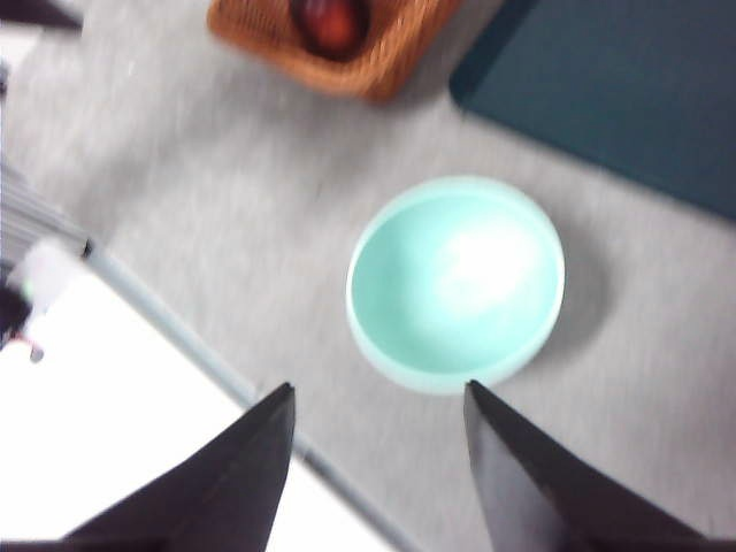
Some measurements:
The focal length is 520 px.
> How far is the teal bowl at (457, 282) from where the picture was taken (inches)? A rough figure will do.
13 in.
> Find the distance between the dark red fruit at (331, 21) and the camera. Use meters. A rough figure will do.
0.39 m.
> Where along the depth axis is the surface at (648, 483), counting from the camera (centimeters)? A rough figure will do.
27 cm.
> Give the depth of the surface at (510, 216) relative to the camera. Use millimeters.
291 mm.
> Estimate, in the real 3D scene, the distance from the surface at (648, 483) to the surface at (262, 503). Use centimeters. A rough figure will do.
24 cm.
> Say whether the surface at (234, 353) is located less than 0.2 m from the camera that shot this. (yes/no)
No.
